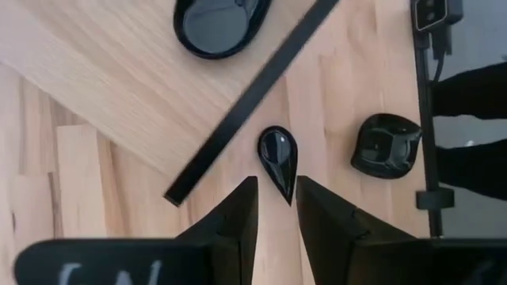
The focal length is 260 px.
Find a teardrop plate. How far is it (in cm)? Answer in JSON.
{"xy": [278, 155], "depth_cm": 31.9}
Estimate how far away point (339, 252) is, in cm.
6.6
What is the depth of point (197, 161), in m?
0.137
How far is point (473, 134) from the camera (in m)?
0.389
